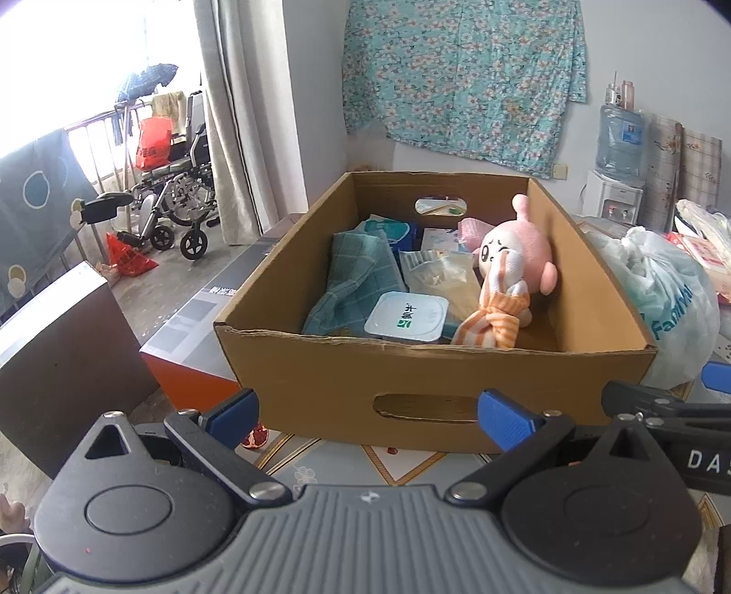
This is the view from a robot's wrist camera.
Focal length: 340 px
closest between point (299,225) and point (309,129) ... point (299,225)
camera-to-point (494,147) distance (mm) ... 1711
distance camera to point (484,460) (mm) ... 228
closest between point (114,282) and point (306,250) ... point (306,250)
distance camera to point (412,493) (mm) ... 60
